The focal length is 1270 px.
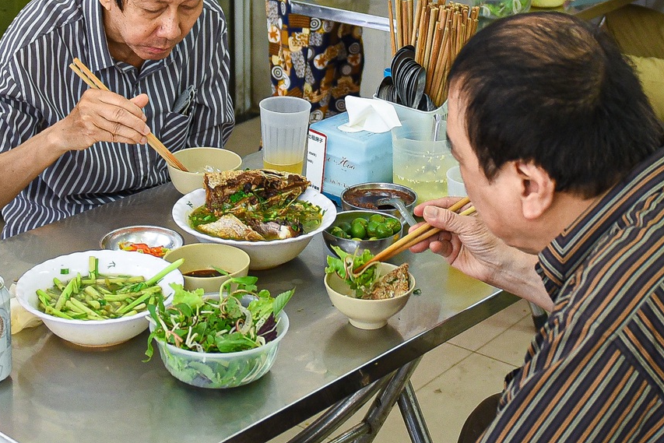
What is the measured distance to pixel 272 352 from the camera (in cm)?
173

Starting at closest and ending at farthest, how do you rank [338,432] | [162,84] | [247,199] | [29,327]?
[29,327] → [247,199] → [162,84] → [338,432]

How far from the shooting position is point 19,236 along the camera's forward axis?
7.05ft

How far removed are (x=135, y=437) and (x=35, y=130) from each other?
1.02 meters

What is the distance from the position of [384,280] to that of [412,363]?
9.8 inches

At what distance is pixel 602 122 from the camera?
1.56 metres

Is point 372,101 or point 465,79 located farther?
point 372,101

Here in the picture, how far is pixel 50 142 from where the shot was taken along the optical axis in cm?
225

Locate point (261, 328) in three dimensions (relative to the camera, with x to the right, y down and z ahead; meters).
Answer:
(-0.10, 0.15, 1.79)

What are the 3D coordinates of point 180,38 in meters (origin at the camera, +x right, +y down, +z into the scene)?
(-0.29, -0.35, 2.44)

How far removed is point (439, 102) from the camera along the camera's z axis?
243cm

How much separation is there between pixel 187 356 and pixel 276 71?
2681 mm

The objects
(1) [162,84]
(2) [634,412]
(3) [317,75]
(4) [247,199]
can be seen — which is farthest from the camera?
(3) [317,75]

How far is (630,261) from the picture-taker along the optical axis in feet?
4.89

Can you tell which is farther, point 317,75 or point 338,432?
point 317,75

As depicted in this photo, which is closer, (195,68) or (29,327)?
(29,327)

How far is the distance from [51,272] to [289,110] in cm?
65

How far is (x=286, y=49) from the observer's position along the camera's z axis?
4203mm

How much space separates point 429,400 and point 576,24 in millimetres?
1938

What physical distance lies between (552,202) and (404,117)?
78cm

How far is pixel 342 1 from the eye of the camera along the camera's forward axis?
3741mm

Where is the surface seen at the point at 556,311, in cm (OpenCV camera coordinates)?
(26, 10, 153)

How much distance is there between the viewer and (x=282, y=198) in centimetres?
218
